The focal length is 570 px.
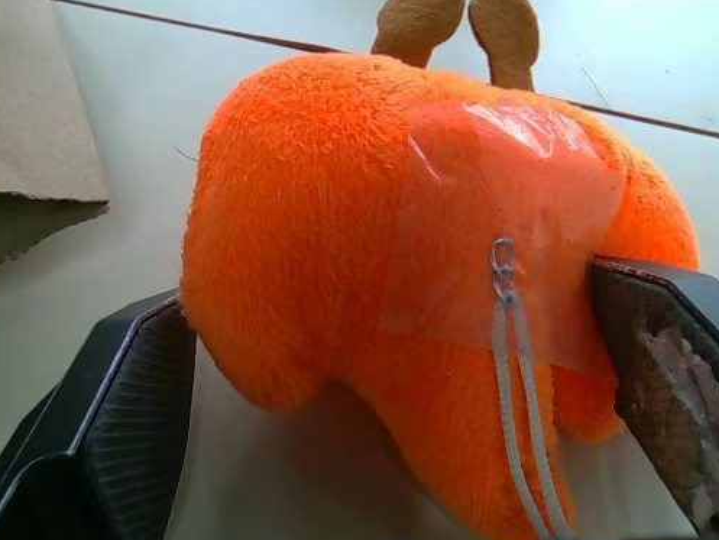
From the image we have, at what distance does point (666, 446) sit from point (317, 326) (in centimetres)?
4.9

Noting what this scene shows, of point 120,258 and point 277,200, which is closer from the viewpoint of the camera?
point 277,200

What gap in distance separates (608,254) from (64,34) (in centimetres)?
18.1

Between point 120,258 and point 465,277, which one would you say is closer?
point 465,277

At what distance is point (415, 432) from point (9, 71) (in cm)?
13.9

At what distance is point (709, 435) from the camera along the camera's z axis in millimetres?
70

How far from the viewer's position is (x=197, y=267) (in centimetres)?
8.1

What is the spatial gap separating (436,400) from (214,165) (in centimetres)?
4.8

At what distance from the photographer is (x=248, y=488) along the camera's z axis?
9.6 centimetres

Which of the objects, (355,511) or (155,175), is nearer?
(355,511)

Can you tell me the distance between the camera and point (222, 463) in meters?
0.097

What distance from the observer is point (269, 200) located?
8.0 cm

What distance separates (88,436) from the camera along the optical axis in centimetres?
6.0

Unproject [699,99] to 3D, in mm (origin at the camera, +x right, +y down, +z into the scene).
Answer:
(105, -53, 179)

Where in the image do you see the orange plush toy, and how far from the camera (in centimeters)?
(358, 222), 8.0 centimeters

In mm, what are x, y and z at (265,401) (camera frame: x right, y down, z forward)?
(-14, 20, 86)

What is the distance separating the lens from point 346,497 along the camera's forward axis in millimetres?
97

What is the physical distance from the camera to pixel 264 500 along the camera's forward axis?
0.095 metres
